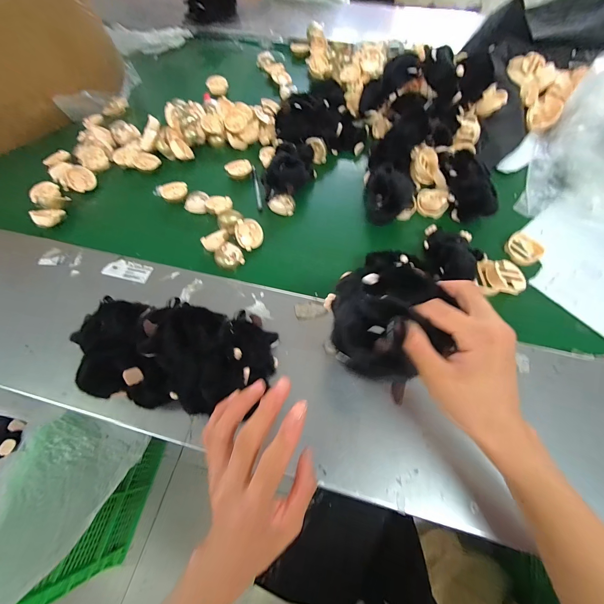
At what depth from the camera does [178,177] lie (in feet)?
2.068

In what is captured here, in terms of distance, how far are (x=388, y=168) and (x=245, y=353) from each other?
1.366 ft

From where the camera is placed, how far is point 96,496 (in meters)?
0.487

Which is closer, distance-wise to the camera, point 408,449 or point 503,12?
point 408,449

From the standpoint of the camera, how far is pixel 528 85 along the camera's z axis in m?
0.650

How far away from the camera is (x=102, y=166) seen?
0.610m

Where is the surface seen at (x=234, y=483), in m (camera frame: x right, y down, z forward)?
(-0.051, 0.137, 0.219)

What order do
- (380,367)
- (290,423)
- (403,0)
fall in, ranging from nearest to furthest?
(290,423)
(380,367)
(403,0)

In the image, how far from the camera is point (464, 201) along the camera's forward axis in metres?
0.508

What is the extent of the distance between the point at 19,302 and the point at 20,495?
488 millimetres

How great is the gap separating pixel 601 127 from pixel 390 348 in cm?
62.9

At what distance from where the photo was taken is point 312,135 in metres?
0.598

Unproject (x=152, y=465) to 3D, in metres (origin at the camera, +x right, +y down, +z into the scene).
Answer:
(-0.462, 0.504, 0.897)

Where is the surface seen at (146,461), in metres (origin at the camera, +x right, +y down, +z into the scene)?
(-0.467, 0.479, 0.870)

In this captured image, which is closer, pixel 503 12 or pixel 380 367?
pixel 380 367

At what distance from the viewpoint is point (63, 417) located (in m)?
0.536

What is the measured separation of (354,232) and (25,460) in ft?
2.363

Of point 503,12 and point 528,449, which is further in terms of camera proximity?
point 503,12

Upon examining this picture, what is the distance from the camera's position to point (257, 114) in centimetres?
64.9

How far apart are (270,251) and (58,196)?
44.1 cm

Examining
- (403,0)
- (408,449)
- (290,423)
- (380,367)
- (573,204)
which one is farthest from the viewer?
(403,0)

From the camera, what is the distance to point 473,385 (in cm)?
22.6

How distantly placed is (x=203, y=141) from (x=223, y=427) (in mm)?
630
